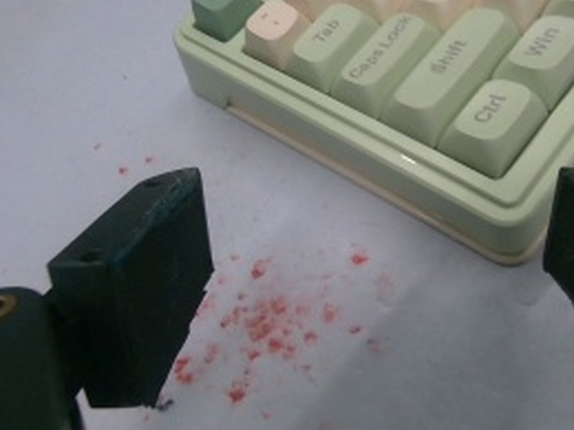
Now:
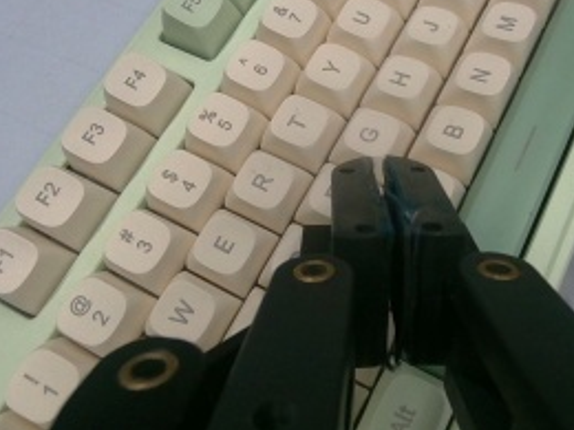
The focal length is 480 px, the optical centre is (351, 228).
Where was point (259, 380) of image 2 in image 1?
on the gripper
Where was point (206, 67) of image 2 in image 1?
out of view
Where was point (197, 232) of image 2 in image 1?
out of view
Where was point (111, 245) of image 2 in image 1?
out of view
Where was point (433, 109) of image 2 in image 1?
out of view
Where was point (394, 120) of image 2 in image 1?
out of view
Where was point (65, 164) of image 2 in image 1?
out of view
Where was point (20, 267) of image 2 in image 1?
out of view
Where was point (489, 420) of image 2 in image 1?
on the gripper
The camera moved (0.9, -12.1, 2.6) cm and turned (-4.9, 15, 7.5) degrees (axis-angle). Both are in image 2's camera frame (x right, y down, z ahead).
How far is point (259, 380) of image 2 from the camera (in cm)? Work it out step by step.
In image 1: it moves with the camera, so can't triangulate
Depth ≈ 5.6 cm
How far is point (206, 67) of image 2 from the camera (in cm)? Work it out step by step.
In image 1: out of view, so can't triangulate
Depth ≈ 14.0 cm
